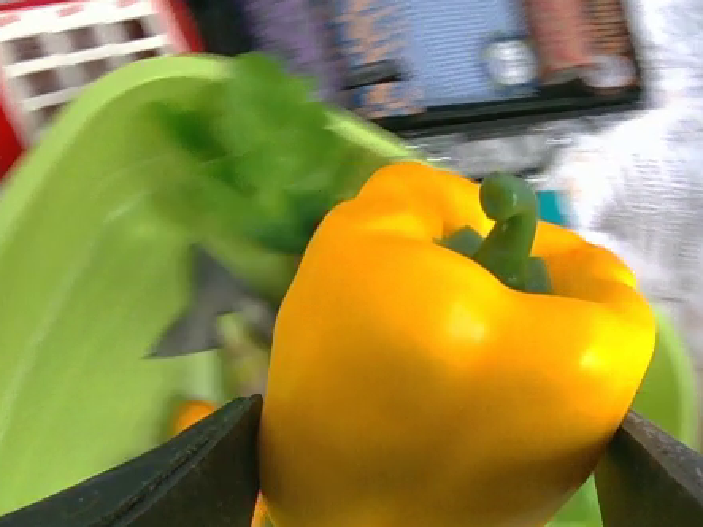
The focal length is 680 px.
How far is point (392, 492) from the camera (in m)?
0.12
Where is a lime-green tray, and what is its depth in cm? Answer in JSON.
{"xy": [29, 403], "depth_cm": 27.8}
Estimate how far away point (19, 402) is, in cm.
27.6
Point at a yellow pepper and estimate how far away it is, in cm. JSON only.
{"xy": [459, 357], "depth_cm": 10.6}
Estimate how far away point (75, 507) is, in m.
0.08
